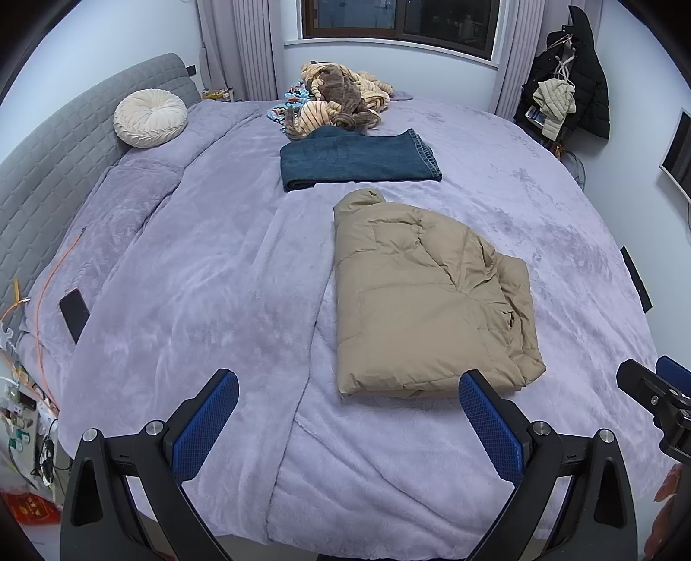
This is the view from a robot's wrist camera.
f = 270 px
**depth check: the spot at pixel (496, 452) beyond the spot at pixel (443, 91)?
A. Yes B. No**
B. No

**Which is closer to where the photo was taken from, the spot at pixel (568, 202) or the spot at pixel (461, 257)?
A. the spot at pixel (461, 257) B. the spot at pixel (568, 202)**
A. the spot at pixel (461, 257)

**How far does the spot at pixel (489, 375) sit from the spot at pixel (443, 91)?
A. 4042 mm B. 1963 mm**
B. 1963 mm

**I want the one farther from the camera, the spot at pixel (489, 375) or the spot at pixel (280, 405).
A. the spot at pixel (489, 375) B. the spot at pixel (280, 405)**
B. the spot at pixel (280, 405)

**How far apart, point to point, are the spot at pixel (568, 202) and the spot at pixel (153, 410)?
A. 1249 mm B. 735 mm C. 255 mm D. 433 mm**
A. 1249 mm

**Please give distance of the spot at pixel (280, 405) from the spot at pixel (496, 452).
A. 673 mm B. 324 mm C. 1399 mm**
B. 324 mm

